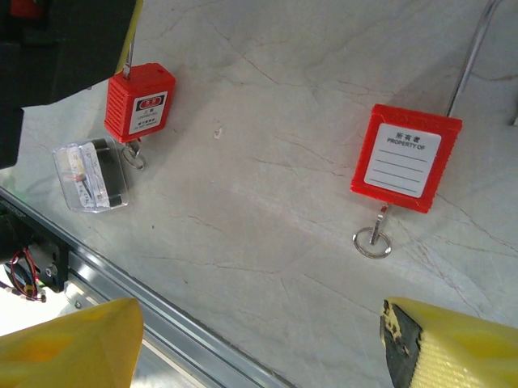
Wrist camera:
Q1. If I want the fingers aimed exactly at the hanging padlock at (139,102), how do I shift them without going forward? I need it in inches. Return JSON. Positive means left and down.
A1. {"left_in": 3.0, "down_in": -1.4}

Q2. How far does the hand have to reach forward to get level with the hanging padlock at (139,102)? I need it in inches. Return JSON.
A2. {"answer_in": 5.5}

